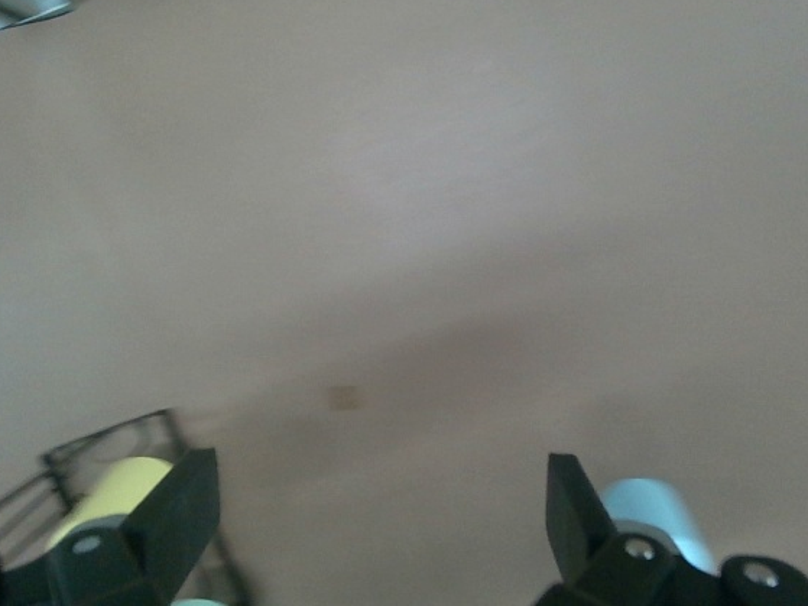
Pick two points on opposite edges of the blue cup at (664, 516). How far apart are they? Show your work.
Real span: about 10.4 cm
Endpoints: (606, 487), (703, 536)
Span in pixels = sqrt((703 - 606)^2 + (536 - 487)^2) = 109 px
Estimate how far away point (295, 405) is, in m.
0.528
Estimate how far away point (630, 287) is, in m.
0.504
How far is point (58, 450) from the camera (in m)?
0.541
